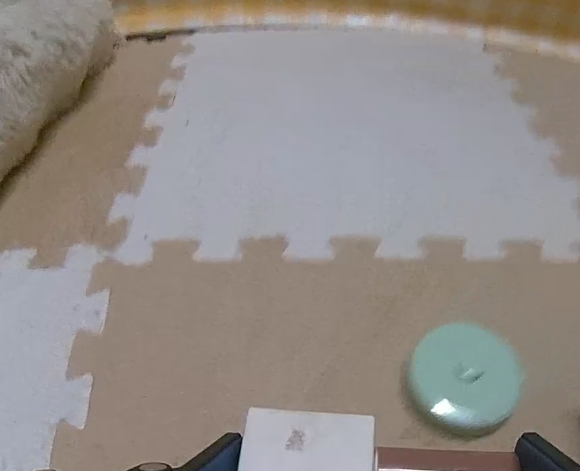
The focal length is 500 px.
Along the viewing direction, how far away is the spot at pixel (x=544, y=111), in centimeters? 37.0 centimeters.
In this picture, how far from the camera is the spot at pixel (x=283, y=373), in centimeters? 20.8 centimeters.
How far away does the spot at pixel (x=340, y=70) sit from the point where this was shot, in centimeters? 39.9 centimeters.
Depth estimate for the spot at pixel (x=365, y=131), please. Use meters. 0.334 meters.
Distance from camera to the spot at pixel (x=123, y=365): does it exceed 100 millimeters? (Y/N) Y.
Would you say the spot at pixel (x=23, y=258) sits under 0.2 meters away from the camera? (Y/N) N.
